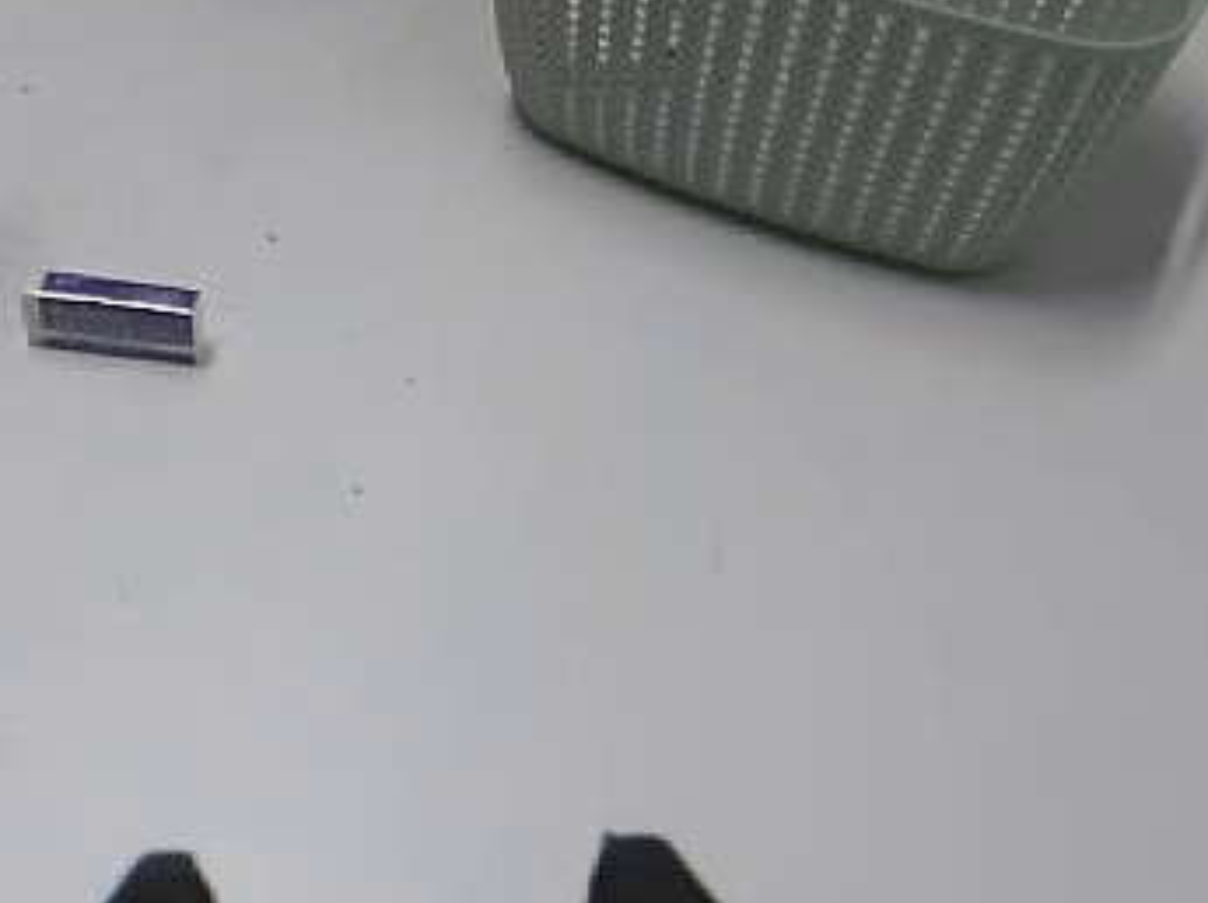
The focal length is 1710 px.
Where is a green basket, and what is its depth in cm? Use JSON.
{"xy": [877, 22], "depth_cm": 44.6}
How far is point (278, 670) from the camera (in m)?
0.406
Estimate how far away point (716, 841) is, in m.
0.382
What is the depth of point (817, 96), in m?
0.469
